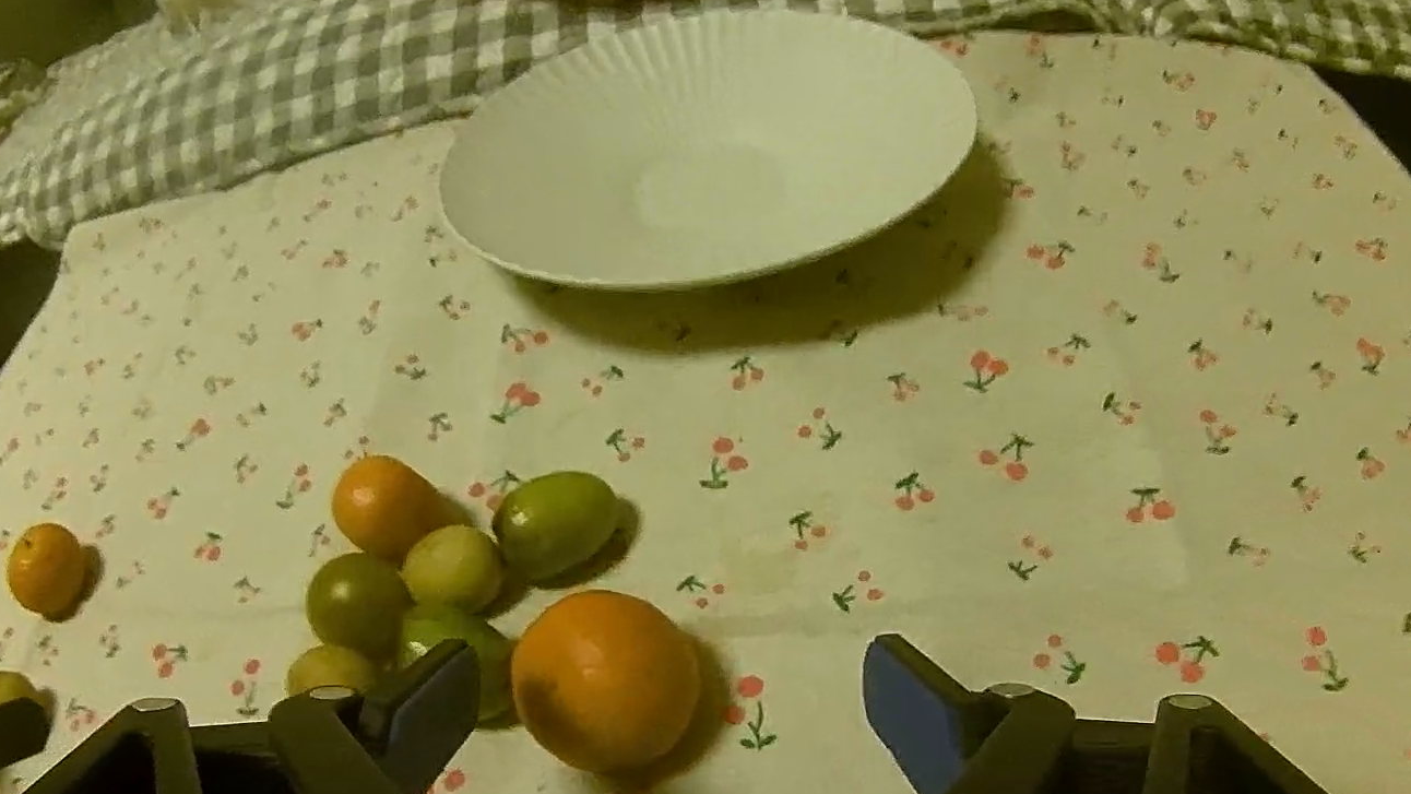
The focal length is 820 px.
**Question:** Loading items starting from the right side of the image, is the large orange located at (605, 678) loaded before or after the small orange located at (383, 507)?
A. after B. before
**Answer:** B.

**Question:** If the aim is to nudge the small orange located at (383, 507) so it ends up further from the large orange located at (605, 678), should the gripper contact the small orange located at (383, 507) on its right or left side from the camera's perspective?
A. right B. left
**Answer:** A.

